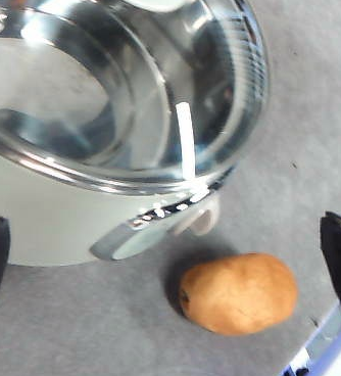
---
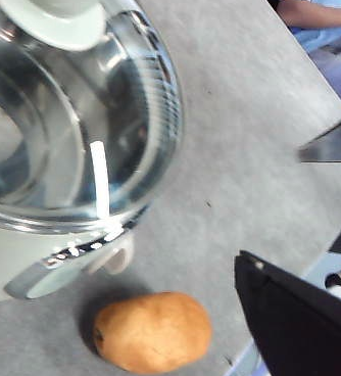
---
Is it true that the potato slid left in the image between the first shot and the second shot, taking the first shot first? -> yes
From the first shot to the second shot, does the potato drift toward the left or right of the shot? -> left
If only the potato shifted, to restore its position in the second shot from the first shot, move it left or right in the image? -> left
